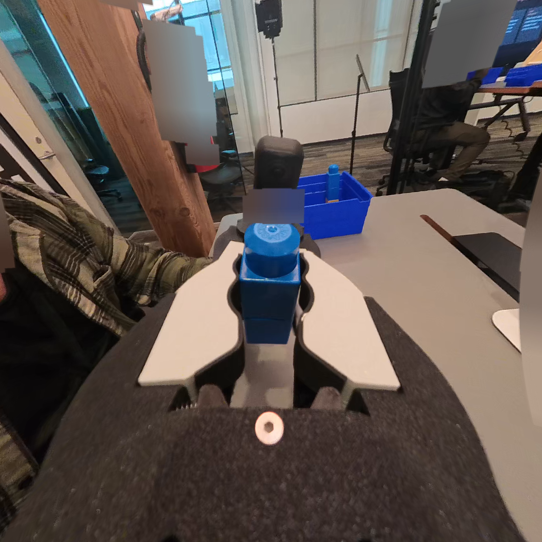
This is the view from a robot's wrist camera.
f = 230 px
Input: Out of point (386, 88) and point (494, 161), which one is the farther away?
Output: point (386, 88)
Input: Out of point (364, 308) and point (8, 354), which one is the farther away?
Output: point (8, 354)
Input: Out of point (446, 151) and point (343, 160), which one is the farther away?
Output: point (343, 160)
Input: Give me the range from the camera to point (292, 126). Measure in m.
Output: ~4.58 m
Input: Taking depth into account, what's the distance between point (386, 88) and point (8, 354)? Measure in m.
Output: ~5.85 m
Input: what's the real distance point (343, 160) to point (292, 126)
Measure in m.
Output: ~1.55 m
